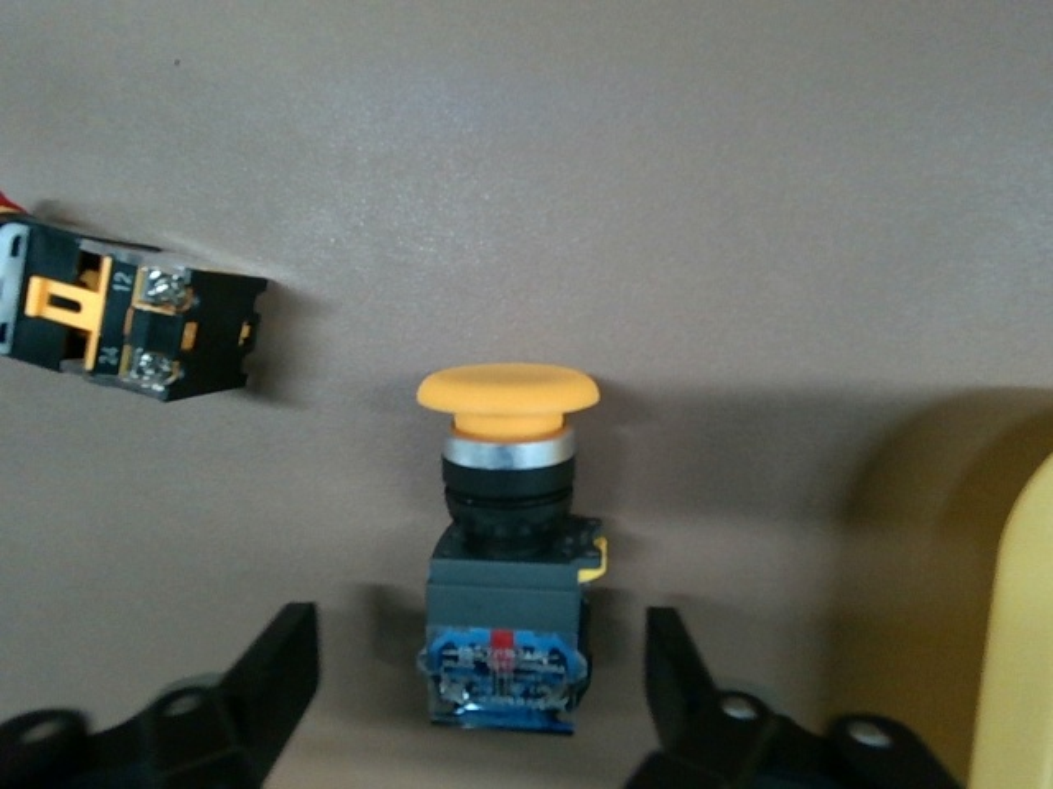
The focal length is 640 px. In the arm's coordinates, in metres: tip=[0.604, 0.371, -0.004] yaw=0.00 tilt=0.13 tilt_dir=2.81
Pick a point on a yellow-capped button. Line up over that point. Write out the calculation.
Yellow-capped button: at (502, 543)
Where the gripper would land: (488, 628)
Error right in the image ≈ 0.008 m
Error up in the image ≈ 0.030 m
Image right, in the arm's axes = (cos(yaw), sin(yaw)) = (cos(0.00), sin(0.00)) = (1.000, 0.000)
Image up, in the arm's axes = (-sin(yaw), cos(yaw)) = (0.000, 1.000)
Move = error right × image right + error up × image up = 0.008 × (1.000, 0.000) + 0.030 × (0.000, 1.000) = (0.008, 0.030) m
New position = tip + move = (0.604, 0.371) + (0.008, 0.030) = (0.612, 0.401) m
Length of the move = √(0.008² + 0.030²) = 0.031 m
Lined up to begin with (within 0.02 m)? 0.031 ≥ 0.02, so no
